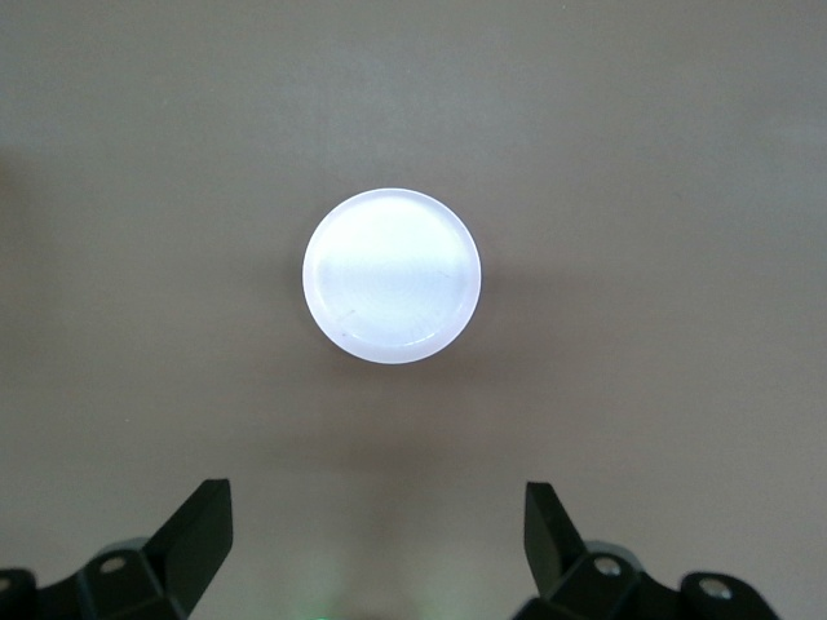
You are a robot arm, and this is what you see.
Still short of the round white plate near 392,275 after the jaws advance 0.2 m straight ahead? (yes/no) yes
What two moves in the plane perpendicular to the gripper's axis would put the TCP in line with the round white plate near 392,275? 0.012 m left, then 0.055 m up
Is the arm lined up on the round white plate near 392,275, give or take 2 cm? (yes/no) no
